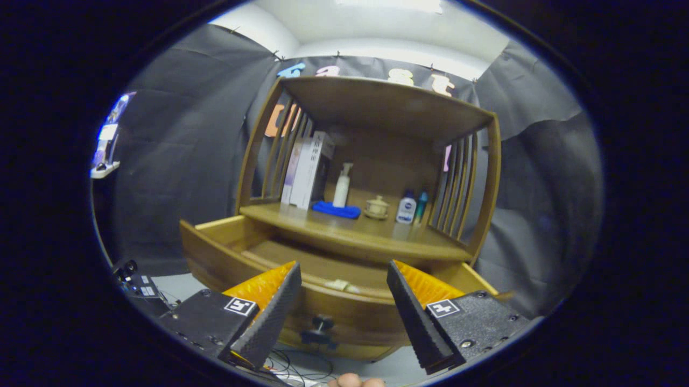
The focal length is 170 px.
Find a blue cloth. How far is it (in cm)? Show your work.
Pixel: (350, 213)
Opposite edges: (313, 206), (359, 213)
Size in the image = √((359 - 313)² + (213 - 206)²) = 47 px
Actual size ≈ 14.3 cm
Distance from the camera = focal length × actual size / size in the image = 170 × 14.3 / 47 = 51.7 cm
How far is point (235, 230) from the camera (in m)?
0.31
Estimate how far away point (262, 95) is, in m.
0.96
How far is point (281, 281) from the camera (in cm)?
10.3
